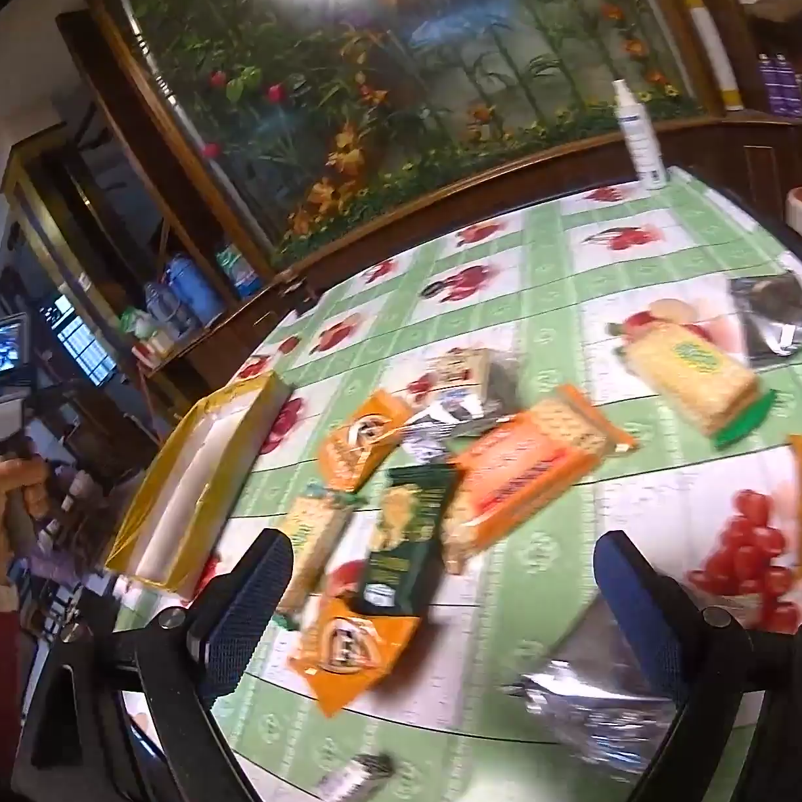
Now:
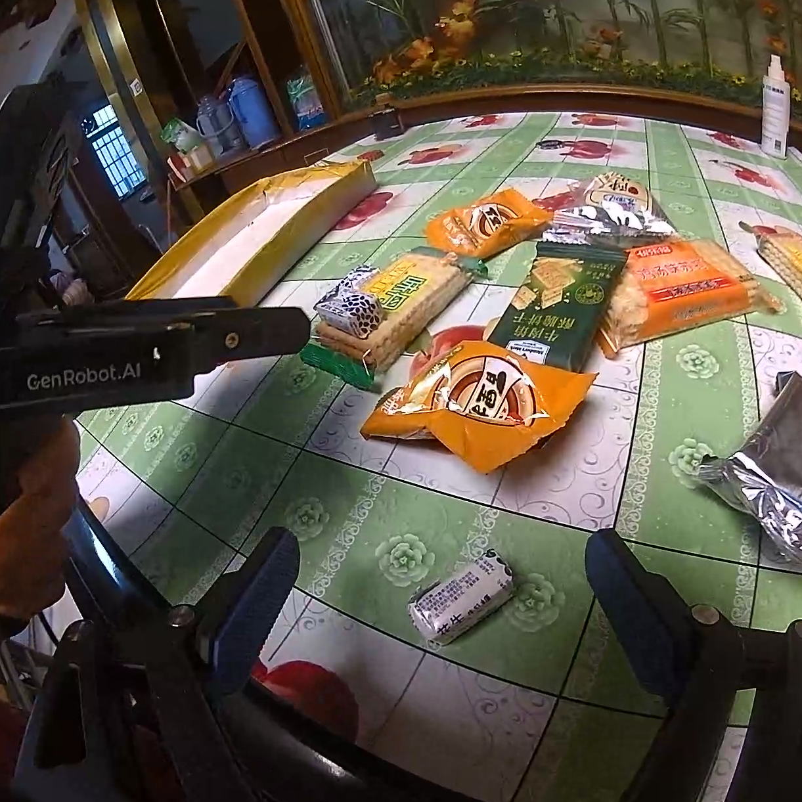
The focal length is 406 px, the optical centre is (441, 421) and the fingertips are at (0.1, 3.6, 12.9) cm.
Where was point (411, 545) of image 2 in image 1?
[329, 745]
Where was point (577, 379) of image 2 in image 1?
[405, 622]
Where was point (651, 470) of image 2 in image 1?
[484, 676]
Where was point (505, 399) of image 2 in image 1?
[359, 647]
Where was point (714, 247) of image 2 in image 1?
[560, 399]
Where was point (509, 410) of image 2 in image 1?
[362, 655]
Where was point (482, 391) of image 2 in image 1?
[343, 644]
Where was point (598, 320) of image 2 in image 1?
[434, 549]
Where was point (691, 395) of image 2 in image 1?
[527, 593]
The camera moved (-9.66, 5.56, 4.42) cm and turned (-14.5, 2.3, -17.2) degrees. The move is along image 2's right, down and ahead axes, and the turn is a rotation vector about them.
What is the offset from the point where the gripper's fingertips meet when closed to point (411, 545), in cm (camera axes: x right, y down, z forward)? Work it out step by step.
In image 1: (329, 745)
Lens distortion: too large to triangulate
Depth by eye ≈ 14.5 cm
Right of the camera ≈ -1.1 cm
Down from the camera ≈ 4.6 cm
From the fingertips = (right, down, depth) - fingertips = (-1.1, 4.6, 14.5) - (0.1, 3.6, 12.9) = (-1.2, 1.0, 1.6) cm
Between the fingers? maybe
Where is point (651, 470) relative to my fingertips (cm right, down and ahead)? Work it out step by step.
In image 1: (484, 676)
Lens distortion: too large to triangulate
Depth by eye ≈ 14.1 cm
Right of the camera ≈ 8.1 cm
Down from the camera ≈ 1.9 cm
From the fingertips = (right, down, depth) - fingertips = (8.1, 1.9, 14.1) - (0.1, 3.6, 12.9) = (8.0, -1.7, 1.2) cm
Between the fingers? no
